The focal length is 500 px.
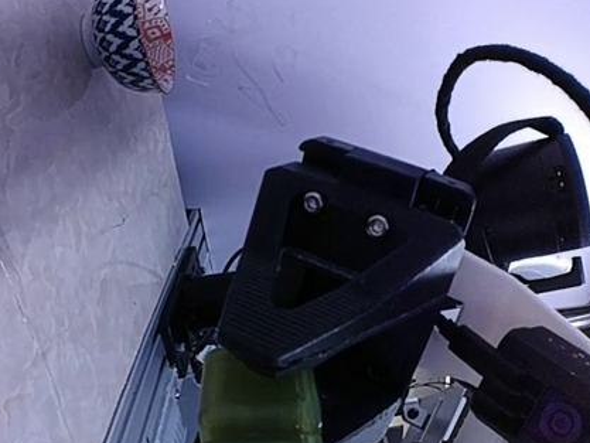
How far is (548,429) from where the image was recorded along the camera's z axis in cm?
13.5

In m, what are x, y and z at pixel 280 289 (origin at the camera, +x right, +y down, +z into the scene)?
(-0.003, 0.016, 0.118)

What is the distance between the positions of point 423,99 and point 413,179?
0.593 metres

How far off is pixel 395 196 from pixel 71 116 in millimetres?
254

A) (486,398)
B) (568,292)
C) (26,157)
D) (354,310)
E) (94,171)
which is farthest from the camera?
(568,292)

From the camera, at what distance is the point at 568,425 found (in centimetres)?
13.1

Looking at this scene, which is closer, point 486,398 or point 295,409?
point 295,409

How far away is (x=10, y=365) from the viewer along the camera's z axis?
0.662 ft

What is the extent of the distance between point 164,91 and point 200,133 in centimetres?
33.7

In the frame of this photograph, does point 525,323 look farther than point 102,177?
No

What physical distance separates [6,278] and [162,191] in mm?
338

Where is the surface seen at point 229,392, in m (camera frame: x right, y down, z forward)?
(-0.013, 0.034, 0.094)

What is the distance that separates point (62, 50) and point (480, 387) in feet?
1.074

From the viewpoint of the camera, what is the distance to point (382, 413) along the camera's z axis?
170mm

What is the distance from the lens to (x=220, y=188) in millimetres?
738

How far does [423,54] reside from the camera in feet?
2.231

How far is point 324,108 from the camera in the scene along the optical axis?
704mm

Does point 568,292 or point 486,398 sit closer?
point 486,398

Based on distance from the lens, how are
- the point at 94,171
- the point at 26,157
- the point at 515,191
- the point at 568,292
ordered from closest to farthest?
the point at 515,191 → the point at 26,157 → the point at 94,171 → the point at 568,292

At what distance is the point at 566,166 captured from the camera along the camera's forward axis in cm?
21.0

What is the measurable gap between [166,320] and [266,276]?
37.5 centimetres

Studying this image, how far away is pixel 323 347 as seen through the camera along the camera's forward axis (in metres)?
0.105

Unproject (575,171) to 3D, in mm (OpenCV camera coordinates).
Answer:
(130, -25, 208)
